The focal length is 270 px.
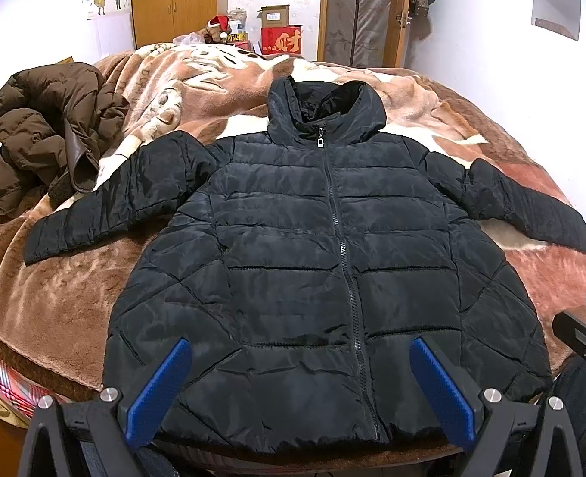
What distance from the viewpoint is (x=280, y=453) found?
16.4 centimetres

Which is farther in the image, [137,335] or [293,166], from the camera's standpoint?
[293,166]

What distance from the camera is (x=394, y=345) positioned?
0.745 ft

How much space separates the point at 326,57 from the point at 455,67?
1.517m

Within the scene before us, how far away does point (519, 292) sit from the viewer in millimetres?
244

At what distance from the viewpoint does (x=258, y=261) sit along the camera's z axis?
0.953 ft

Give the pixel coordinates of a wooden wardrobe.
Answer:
(170, 3)

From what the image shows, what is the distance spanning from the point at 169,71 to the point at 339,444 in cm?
89.3

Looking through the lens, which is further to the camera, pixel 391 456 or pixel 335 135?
pixel 335 135

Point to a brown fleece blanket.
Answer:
(66,291)

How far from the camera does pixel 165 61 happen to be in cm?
62.6

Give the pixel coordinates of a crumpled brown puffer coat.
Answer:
(54,128)

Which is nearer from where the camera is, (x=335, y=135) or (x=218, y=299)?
(x=218, y=299)

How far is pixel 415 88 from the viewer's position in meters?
0.691

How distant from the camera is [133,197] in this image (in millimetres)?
361

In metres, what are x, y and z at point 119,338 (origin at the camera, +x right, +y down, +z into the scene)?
(-0.162, 0.088, 0.193)

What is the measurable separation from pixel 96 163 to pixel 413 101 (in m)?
0.894

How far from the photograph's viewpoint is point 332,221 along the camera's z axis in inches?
14.09

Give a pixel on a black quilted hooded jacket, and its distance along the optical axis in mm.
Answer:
(303, 240), 322 mm

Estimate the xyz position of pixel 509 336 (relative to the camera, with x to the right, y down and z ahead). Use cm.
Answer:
(23.9, 10.2, 20.5)

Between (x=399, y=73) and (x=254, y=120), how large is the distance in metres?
0.888
